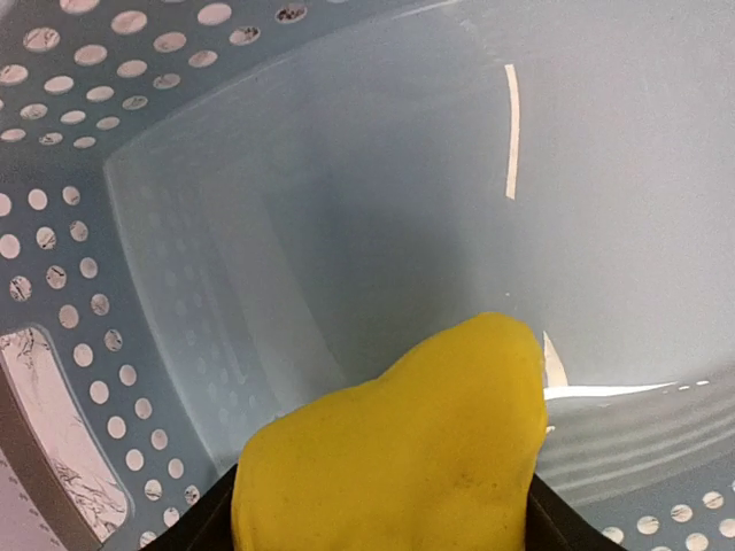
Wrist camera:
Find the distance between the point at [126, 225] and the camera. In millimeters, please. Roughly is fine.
136 mm
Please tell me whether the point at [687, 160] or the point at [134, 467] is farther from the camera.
The point at [134, 467]
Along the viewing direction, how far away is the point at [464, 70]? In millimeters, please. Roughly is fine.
101 mm
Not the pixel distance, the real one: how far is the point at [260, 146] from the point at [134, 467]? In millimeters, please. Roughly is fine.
127 mm
